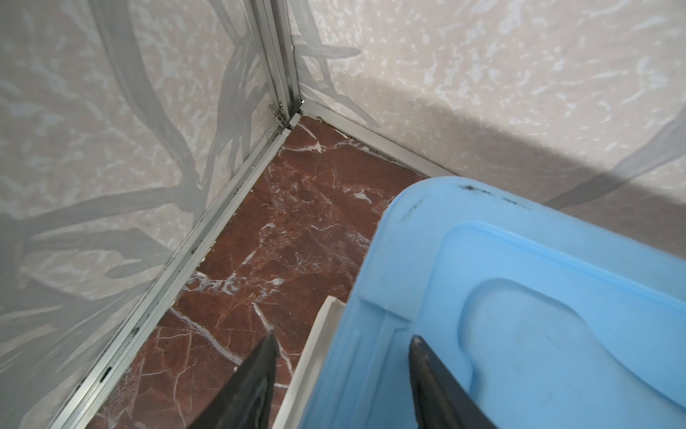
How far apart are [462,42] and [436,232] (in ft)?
0.63

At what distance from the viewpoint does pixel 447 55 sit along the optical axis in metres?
0.23

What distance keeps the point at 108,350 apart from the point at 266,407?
1.114ft

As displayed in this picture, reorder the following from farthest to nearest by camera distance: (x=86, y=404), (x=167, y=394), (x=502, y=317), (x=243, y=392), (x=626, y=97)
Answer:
(x=86, y=404) > (x=167, y=394) > (x=626, y=97) > (x=502, y=317) > (x=243, y=392)

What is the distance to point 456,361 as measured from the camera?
0.10 metres

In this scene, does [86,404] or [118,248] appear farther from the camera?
[86,404]

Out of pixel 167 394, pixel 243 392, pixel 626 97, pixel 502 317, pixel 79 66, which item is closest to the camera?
pixel 243 392

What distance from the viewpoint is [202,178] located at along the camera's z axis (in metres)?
0.31

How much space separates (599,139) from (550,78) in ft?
0.26

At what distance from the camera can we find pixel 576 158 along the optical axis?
24.5 cm

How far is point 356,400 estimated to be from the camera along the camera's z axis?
8.4 centimetres

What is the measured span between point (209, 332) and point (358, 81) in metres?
0.32

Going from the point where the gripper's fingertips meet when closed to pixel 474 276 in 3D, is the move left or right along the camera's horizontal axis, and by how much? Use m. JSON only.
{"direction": "right", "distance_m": 0.063}

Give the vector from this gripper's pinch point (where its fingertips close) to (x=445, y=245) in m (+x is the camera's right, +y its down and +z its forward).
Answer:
(0.050, -0.037, 0.020)

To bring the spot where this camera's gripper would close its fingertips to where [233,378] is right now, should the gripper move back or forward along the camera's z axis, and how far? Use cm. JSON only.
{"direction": "back", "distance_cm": 2.2}

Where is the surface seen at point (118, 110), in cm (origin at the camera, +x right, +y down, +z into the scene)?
(-18.2, -7.9, 19.6)

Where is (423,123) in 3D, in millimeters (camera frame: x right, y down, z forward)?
(105, -107, 307)

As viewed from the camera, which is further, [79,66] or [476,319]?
[79,66]

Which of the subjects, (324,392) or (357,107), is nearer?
(324,392)

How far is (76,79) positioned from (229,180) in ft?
0.67

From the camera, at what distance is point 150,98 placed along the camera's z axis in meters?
0.21

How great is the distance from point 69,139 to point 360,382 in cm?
25.1

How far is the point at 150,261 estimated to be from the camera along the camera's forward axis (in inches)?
11.65

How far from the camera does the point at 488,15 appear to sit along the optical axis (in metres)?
0.19

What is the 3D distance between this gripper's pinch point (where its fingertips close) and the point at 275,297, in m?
0.19

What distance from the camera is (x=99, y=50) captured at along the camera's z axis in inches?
6.65

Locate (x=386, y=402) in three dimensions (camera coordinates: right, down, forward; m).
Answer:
(0.017, 0.065, 0.089)
